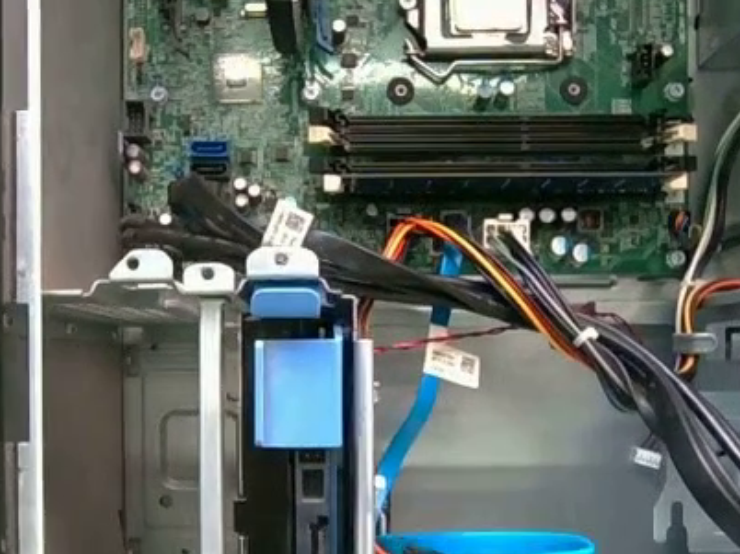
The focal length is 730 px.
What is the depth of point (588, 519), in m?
0.333
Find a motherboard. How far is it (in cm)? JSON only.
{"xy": [481, 76], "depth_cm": 31.3}
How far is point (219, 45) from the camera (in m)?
0.314
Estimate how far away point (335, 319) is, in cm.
18.5
